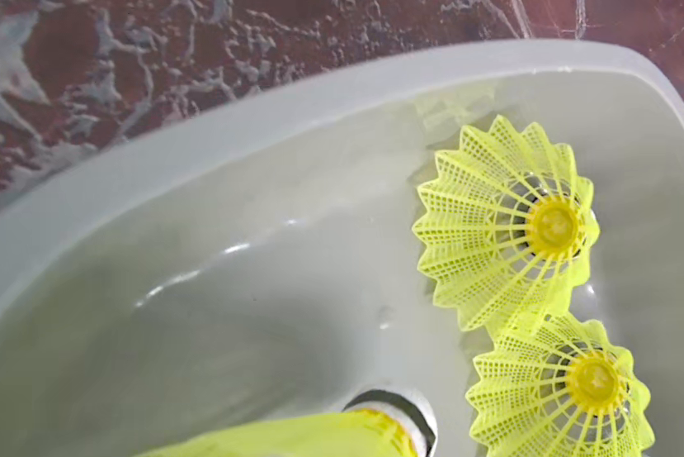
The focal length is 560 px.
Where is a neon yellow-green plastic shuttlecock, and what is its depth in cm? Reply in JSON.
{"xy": [507, 228], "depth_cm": 19.0}
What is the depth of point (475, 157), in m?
0.18
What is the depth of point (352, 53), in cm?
18.7
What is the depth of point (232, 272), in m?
0.15
